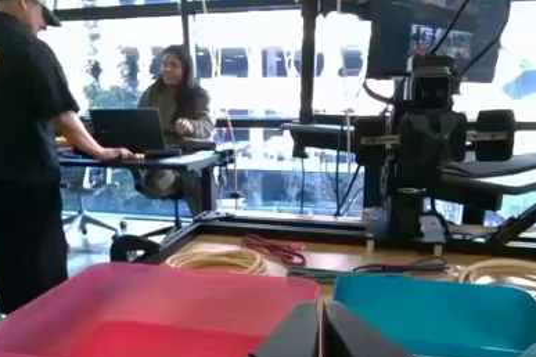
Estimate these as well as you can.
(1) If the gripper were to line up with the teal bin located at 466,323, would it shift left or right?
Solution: My answer: right.
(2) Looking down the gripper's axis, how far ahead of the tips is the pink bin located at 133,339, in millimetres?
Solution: About 309 mm.
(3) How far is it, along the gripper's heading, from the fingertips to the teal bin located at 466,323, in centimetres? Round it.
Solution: About 30 cm along the axis.
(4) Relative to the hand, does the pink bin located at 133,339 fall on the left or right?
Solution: Confirmed: left.
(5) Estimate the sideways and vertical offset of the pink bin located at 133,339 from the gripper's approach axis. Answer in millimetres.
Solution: It's 159 mm to the left and 201 mm down.
